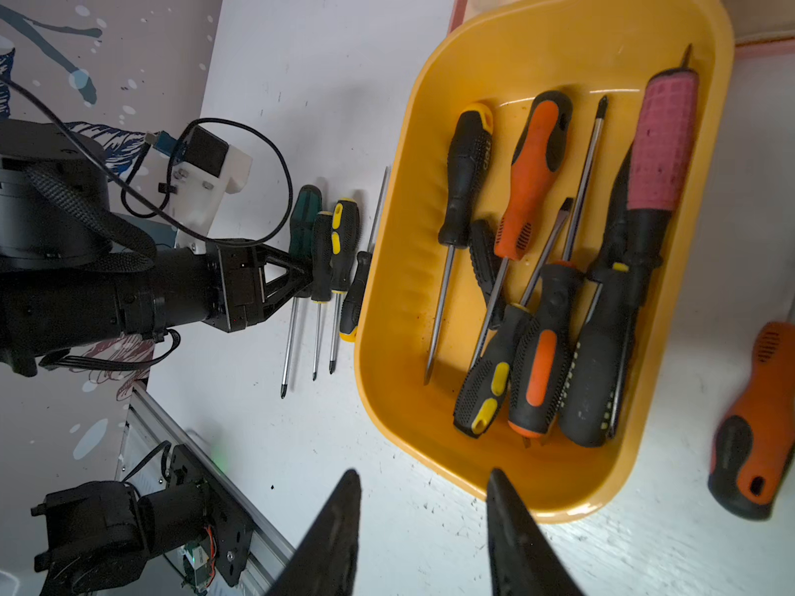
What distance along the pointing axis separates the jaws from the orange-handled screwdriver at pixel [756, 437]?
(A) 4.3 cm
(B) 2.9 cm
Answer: A
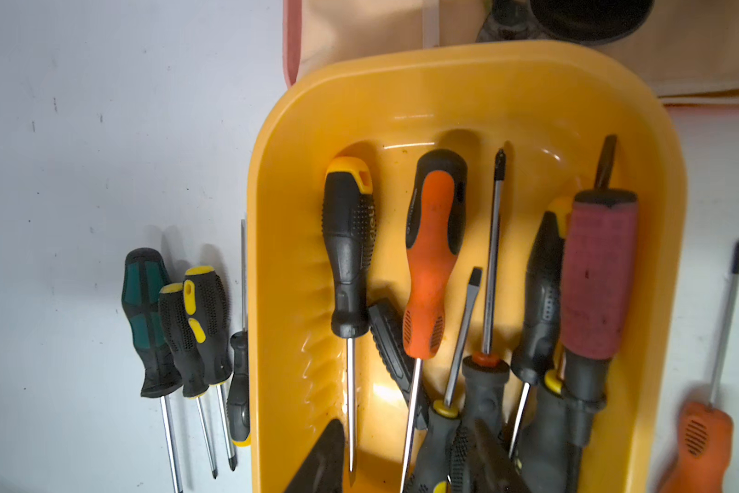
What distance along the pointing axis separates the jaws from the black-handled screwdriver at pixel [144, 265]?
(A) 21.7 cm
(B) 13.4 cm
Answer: B
